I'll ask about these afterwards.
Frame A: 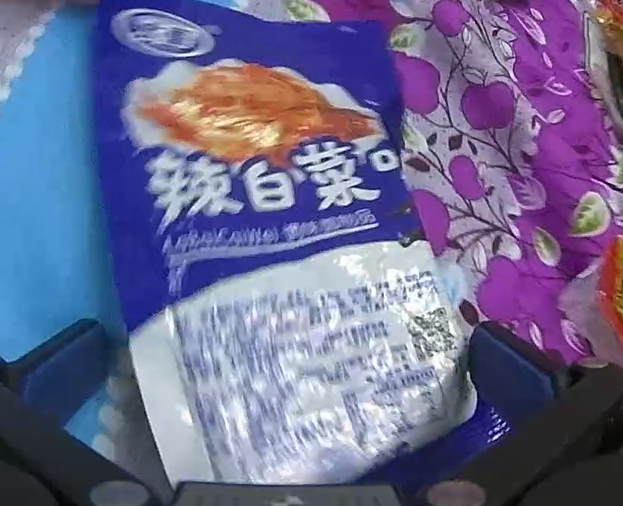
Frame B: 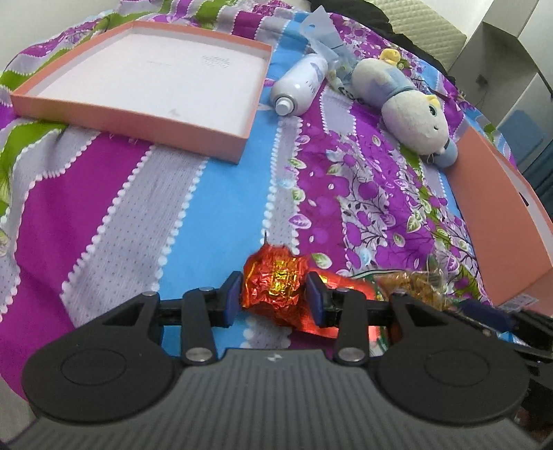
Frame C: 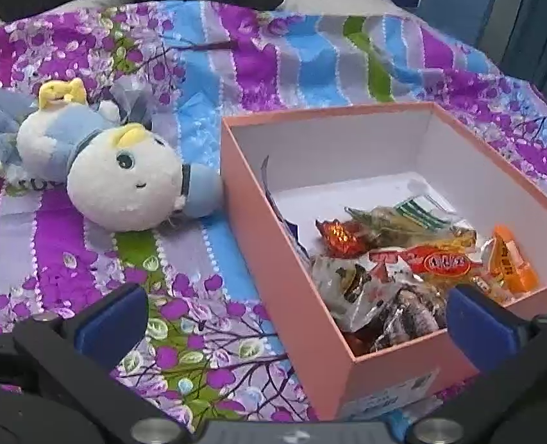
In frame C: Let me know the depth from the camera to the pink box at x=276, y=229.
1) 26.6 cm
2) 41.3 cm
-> 2
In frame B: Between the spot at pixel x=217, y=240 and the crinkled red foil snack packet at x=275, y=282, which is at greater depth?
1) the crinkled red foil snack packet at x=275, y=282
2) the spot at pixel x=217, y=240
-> 2
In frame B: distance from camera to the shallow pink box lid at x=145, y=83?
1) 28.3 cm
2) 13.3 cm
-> 1
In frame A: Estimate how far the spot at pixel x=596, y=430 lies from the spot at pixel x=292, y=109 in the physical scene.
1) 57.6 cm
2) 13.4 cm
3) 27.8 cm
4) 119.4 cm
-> 2
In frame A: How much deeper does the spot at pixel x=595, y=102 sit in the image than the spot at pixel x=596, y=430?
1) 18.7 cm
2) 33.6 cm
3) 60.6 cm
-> 1
